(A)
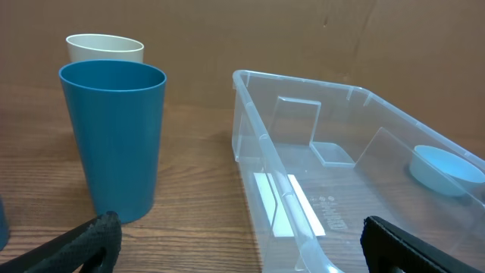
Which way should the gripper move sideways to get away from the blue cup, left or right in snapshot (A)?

right

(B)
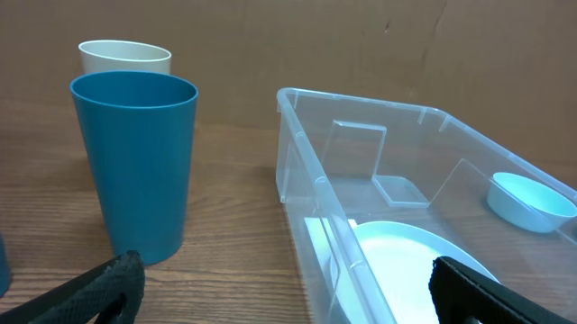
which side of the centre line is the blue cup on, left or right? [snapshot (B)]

left

